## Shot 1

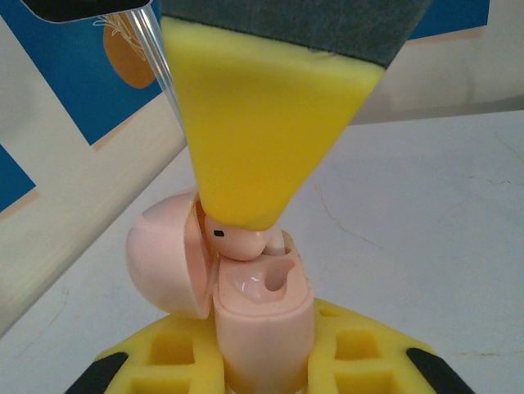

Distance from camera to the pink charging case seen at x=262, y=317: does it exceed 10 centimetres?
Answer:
no
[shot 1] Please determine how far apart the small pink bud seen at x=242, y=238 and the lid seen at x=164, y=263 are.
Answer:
1.6 centimetres
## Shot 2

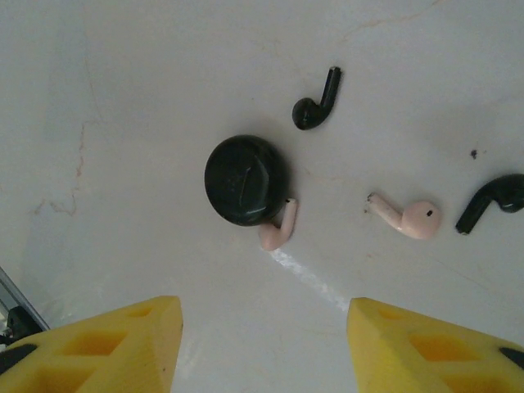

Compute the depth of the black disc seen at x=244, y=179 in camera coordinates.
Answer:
16.5 centimetres
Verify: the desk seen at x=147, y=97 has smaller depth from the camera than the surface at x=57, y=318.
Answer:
yes
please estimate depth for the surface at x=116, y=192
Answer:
24.9 centimetres
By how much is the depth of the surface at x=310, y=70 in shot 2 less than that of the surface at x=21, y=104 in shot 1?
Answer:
35.2 centimetres
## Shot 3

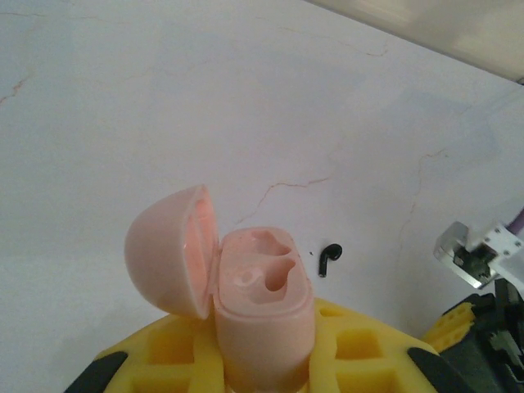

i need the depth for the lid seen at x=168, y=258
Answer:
6.4 centimetres
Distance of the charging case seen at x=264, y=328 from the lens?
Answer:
6.2 centimetres
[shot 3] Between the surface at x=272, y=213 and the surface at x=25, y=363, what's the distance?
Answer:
19.3 centimetres
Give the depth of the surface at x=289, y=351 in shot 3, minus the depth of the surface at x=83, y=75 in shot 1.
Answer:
-54.0 centimetres
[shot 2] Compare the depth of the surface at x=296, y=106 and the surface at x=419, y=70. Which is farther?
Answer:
the surface at x=296, y=106
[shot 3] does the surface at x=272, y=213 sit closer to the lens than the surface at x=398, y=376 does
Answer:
no
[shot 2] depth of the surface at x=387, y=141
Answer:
14.7 centimetres
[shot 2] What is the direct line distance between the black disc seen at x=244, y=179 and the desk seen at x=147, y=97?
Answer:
10.2 centimetres
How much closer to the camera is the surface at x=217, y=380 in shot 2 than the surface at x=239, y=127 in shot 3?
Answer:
8.0 centimetres
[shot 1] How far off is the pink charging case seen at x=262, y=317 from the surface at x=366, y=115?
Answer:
69.0 centimetres
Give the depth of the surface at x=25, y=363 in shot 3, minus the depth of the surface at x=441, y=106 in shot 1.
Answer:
-44.5 centimetres
